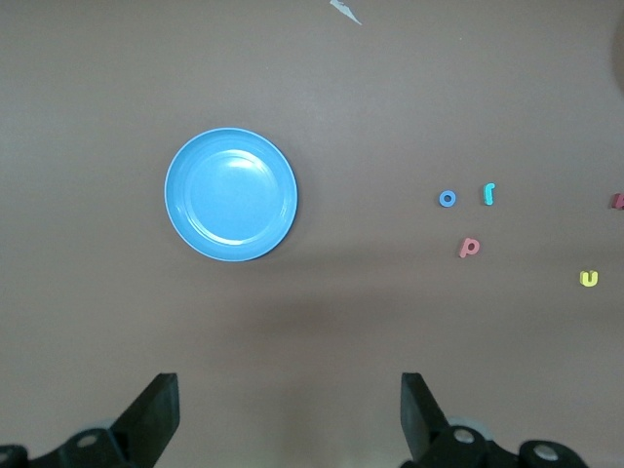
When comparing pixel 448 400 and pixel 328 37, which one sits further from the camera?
pixel 448 400

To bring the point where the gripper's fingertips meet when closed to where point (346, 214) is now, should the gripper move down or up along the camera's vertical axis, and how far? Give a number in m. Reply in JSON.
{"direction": "up", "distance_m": 0.100}

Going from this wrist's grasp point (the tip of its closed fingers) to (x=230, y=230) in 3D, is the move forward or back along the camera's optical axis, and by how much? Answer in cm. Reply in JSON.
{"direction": "forward", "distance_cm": 42.1}

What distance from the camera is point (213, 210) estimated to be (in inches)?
22.85

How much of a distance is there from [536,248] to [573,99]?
225 millimetres

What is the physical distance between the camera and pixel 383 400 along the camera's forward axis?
637 mm

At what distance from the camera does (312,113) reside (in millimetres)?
560

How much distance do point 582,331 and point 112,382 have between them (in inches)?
31.06

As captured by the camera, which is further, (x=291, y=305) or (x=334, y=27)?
(x=291, y=305)

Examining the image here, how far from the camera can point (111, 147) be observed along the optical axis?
1.875ft

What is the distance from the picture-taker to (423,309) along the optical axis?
0.610 meters

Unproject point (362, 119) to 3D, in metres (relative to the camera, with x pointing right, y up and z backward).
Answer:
(0.070, 0.176, -0.561)

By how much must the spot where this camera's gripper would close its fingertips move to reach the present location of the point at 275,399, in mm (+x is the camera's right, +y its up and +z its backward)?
(-57, -211, -476)

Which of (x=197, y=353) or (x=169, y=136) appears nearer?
(x=169, y=136)

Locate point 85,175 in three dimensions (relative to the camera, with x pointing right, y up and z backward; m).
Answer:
(-0.355, 0.098, -0.579)

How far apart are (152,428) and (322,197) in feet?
1.565

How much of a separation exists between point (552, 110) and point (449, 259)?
266 mm

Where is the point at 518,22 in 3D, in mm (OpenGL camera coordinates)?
(290, 307, -534)

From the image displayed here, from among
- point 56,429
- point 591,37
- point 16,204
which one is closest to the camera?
point 591,37

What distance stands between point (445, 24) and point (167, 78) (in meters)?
0.410

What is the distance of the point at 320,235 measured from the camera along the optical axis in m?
0.591

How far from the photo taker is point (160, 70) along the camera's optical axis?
1.809 feet

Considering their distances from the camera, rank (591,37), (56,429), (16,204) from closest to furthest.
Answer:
(591,37) < (16,204) < (56,429)

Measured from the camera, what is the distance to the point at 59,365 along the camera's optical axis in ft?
2.082

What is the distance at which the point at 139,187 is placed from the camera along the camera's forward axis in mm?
582

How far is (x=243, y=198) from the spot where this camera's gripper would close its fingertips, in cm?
44.3

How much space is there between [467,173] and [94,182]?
574 mm
